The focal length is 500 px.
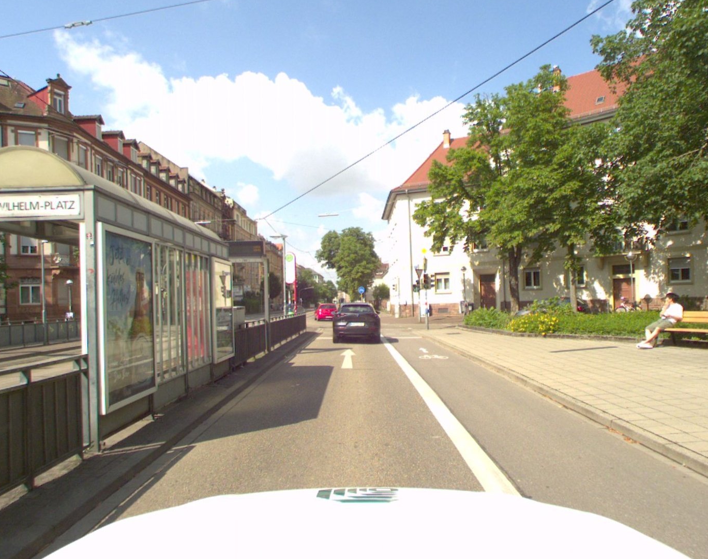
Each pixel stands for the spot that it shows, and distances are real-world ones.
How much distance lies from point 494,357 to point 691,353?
4.13 m

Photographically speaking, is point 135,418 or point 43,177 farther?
point 135,418

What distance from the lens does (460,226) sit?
3180 cm

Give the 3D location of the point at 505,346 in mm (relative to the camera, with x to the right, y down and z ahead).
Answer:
(4380, 1951, 14542)

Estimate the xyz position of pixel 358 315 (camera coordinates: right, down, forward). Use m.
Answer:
(0.14, 1.28, 17.81)

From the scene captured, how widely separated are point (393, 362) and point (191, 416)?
682 cm

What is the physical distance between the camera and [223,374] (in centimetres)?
943

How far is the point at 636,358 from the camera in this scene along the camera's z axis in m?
10.5

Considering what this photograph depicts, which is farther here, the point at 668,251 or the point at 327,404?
the point at 668,251

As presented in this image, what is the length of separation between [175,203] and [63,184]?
6265cm

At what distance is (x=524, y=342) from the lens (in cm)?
1540

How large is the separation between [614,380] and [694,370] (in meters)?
1.62

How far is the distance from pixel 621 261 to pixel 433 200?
47.1 ft

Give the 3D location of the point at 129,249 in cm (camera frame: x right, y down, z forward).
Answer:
(-253, -33, 564)

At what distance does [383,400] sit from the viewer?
7.63 metres

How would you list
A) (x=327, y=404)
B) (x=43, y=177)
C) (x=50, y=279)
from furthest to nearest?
(x=50, y=279) → (x=327, y=404) → (x=43, y=177)

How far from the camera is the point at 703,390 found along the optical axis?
7.19m

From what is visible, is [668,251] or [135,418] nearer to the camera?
[135,418]

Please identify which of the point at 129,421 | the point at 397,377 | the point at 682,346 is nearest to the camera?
the point at 129,421

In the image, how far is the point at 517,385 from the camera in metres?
8.90

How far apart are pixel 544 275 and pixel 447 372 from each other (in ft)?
93.1

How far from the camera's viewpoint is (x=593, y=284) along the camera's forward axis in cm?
3418

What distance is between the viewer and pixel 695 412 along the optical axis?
19.8 feet
